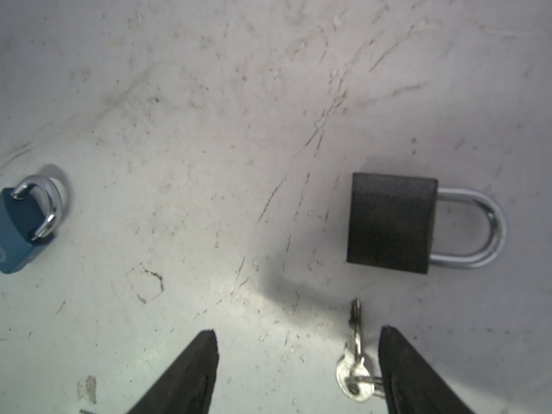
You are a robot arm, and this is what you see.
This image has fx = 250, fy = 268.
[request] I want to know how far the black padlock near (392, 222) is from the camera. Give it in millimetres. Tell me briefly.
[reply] Around 85 millimeters.
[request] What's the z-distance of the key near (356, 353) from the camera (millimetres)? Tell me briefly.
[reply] Approximately 108 millimeters.
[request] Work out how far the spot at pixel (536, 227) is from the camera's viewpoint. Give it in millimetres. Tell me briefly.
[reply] Close to 80 millimeters.
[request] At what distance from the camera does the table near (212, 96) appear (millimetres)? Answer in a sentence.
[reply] The camera is 116 millimeters from the table near (212, 96).
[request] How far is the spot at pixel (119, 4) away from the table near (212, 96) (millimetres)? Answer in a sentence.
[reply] It's about 67 millimeters.
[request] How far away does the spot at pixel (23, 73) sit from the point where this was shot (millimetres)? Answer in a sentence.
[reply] Its depth is about 157 millimeters.
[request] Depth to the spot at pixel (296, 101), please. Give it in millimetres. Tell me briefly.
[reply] Maybe 103 millimeters.
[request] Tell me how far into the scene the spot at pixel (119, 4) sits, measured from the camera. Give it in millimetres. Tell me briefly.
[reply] About 127 millimeters.
